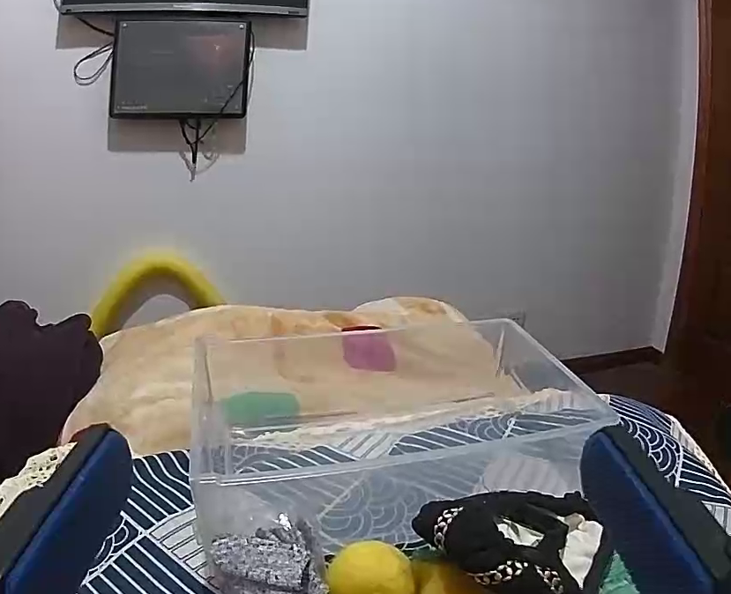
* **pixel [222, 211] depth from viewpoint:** 1580 millimeters
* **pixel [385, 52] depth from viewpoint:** 1587 millimeters
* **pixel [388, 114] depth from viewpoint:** 1647 millimeters
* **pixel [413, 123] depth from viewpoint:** 1685 millimeters
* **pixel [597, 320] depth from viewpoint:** 2194 millimeters
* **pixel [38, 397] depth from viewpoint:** 680 millimeters
